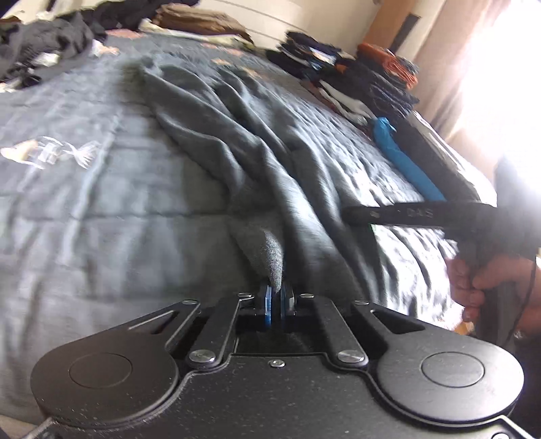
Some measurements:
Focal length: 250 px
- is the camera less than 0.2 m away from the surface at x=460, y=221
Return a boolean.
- True
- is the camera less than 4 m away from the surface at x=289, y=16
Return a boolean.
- True
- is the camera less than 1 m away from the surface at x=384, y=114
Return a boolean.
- True
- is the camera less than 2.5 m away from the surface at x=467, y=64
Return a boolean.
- True
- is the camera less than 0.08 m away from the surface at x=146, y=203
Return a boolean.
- False
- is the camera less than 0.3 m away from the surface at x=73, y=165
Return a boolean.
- True
